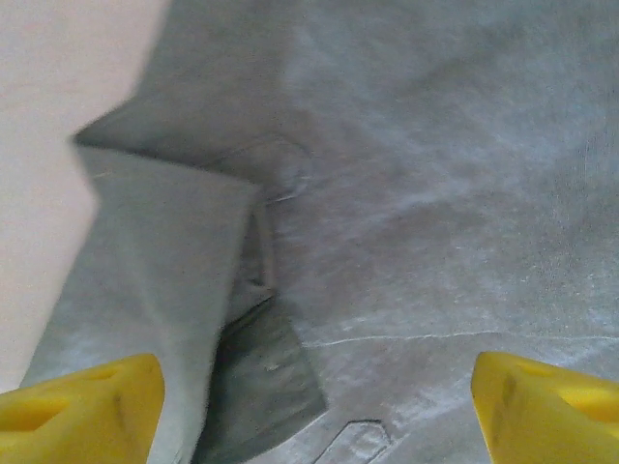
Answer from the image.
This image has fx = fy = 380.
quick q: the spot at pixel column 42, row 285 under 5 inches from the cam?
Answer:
No.
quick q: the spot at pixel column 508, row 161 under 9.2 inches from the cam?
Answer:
Yes.
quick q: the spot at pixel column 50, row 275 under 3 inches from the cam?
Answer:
No.
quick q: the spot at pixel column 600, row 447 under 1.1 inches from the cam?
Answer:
No.
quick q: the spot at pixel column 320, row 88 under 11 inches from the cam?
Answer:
Yes.
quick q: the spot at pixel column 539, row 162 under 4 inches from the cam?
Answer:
No.
